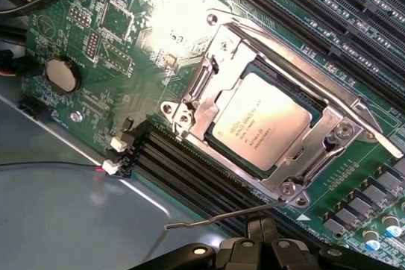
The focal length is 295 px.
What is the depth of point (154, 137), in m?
0.178
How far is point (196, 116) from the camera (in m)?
0.159
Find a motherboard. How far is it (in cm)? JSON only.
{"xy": [109, 34], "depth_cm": 15.9}
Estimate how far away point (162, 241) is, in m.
0.184
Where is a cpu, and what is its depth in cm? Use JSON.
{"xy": [254, 124], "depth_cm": 15.0}
